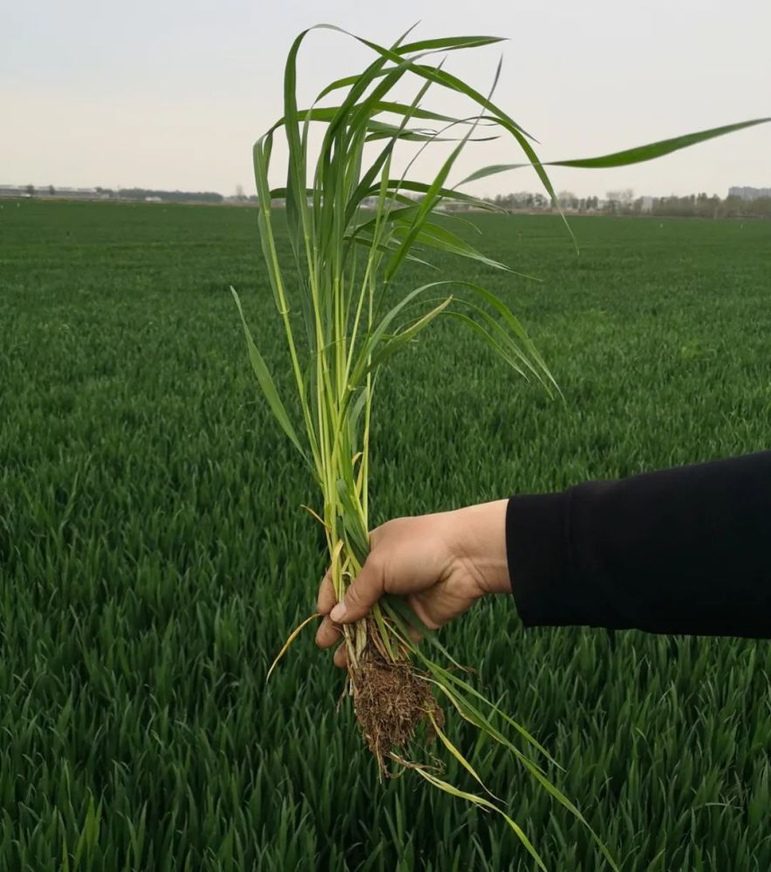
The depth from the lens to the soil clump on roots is 0.789 meters.
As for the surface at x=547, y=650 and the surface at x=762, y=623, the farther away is the surface at x=547, y=650.
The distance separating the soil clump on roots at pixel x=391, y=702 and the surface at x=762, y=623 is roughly 0.252 meters.
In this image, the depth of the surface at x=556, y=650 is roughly 1.032 meters.
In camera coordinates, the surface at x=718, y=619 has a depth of 0.671 meters.
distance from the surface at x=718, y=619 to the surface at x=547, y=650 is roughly 0.377 meters
